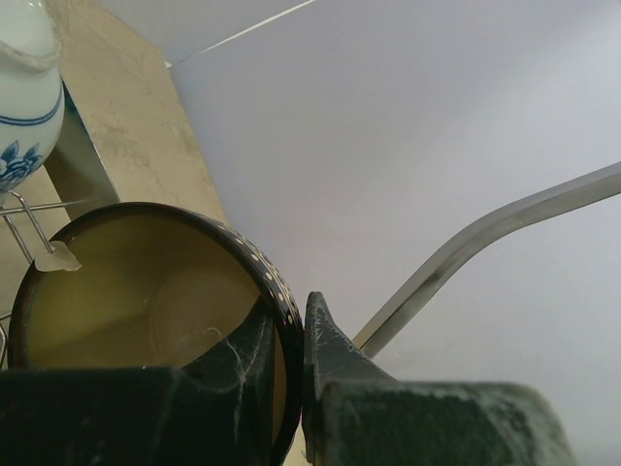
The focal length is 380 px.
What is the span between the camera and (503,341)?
0.59 m

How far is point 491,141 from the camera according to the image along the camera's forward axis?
1.868 ft

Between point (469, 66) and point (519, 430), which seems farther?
point (469, 66)

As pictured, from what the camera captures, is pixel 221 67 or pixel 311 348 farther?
pixel 221 67

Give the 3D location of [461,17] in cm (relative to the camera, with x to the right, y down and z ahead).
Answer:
(22.0, -32.8, 56.2)

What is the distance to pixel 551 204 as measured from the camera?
18.1 cm

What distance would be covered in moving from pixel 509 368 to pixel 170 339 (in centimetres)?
59.1

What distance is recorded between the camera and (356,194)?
23.41 inches

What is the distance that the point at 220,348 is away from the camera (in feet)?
0.29

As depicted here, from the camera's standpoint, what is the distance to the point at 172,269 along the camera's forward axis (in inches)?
6.04

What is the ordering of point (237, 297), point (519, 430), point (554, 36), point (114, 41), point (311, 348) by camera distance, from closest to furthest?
point (519, 430), point (311, 348), point (237, 297), point (114, 41), point (554, 36)

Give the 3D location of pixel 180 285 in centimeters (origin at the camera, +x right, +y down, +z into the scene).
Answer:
(-5.6, 2.1, 15.7)

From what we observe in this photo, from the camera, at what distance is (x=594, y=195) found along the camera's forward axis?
0.17 m

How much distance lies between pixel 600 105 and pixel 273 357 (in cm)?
65.8

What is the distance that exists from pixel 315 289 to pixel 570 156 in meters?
0.43

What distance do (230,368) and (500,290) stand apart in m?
0.59

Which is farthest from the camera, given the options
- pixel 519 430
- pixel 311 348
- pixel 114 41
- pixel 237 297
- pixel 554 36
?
pixel 554 36

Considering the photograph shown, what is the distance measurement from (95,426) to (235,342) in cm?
6.3

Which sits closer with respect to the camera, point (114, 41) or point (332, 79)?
point (114, 41)

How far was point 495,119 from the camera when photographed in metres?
0.57

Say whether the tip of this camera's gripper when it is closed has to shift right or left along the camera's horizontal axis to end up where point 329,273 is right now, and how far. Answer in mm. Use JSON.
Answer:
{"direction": "right", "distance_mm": 31}

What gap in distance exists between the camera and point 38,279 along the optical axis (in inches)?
5.25

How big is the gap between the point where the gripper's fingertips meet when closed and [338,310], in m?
0.47

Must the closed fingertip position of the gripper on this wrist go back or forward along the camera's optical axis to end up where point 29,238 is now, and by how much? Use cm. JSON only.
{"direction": "forward", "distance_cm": 7.5}

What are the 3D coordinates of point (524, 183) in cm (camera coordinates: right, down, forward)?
(31.7, -7.9, 56.7)

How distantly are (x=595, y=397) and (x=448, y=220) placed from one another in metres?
0.36

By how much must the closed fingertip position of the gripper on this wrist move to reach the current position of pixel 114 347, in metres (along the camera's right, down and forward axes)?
(-0.074, 0.020, 0.005)
